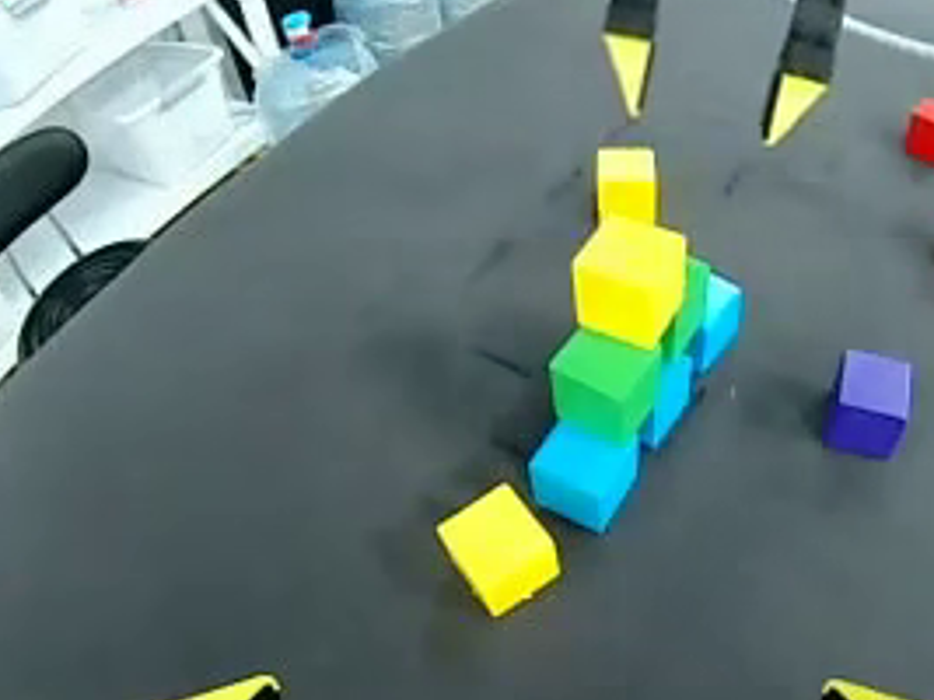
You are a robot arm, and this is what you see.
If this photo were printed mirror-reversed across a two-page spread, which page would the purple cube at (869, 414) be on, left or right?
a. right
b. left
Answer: b. left
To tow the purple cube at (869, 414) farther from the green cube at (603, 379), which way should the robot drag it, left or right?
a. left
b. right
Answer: b. right
